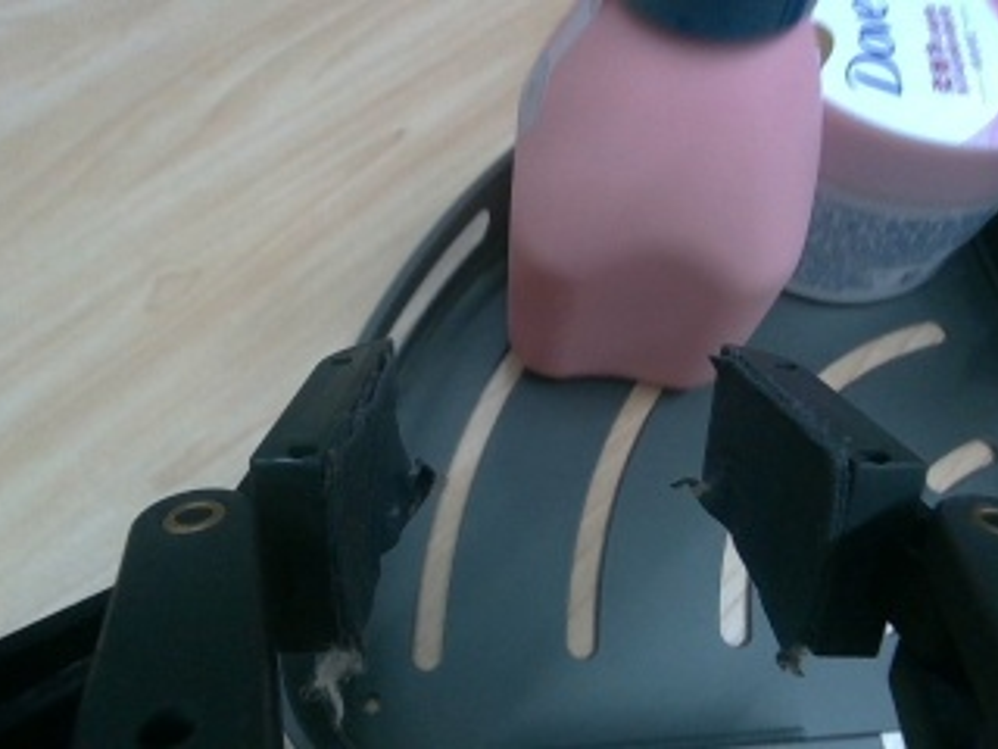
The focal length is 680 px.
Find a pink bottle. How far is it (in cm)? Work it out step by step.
Position in the image: (665, 201)
Opposite edges: (513, 193), (812, 193)
Apparent size = 812 - 513 = 299 px
Real size ~ 6.5 cm
Depth = focal length * real size / apparent size = 680 * 6.5 / 299 = 14.8 cm
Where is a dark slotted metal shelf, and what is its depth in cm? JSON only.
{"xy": [525, 563], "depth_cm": 18.5}
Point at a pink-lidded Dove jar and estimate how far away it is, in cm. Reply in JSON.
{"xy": [955, 107], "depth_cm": 16.3}
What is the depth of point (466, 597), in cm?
18.1
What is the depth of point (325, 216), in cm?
23.9
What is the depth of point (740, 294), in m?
0.155
